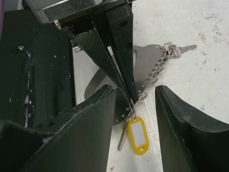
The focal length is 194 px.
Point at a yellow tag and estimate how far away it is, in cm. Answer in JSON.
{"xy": [138, 134], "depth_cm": 25.3}
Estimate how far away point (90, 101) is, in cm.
10.5
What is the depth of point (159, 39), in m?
0.335
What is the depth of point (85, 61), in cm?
30.9
